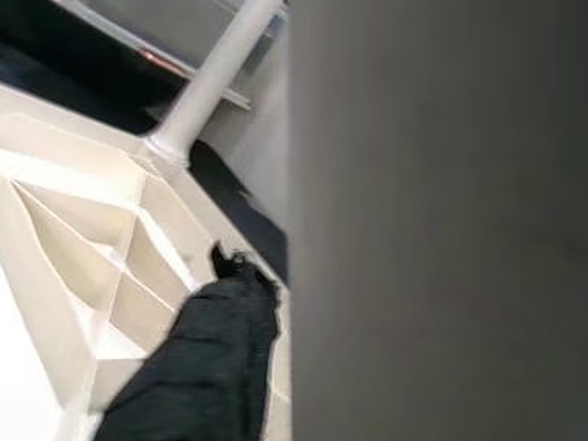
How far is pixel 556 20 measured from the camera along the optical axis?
40mm

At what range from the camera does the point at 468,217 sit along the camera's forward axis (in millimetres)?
46

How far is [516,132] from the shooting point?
0.043 m

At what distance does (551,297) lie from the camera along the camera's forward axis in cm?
4.7

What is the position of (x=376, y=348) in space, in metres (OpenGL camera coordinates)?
(0.007, -0.011, -0.056)

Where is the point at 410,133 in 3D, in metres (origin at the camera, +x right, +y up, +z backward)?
(0.009, 0.006, -0.047)

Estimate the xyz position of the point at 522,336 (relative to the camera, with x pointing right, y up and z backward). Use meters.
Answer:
(0.018, -0.009, -0.049)

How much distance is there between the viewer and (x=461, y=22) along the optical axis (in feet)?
0.140

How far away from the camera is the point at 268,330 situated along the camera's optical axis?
0.309 feet

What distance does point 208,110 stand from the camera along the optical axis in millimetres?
617

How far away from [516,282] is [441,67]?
17 mm

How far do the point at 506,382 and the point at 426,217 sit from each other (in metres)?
0.016

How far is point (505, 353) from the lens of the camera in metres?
0.050

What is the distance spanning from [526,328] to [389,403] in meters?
0.016

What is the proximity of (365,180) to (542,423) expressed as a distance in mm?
26

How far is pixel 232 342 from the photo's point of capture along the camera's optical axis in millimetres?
81

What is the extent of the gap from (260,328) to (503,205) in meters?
0.052
